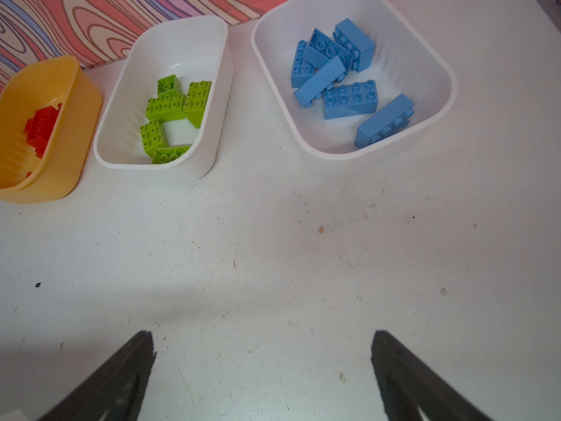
(1) Which vertical adjustment, up or down in the camera picture, aims the jaws straight at the lime green lego at (199, 88)?
Solution: Up.
(2) How far up or down in the gripper frame must the TCP shift to be aligned with the blue brick at (388, 120)?
Solution: Up by 5.2 cm.
(3) How far must the jaws travel forward to reach the level of the blue brick at (388, 120)?
Solution: 21.2 cm.
(4) how far till the fingertips are even with the lime green lego at (199, 88)
Solution: 30.8 cm.
(5) The lime green lego at (199, 88), left of the hand or right of it?
Solution: Left.
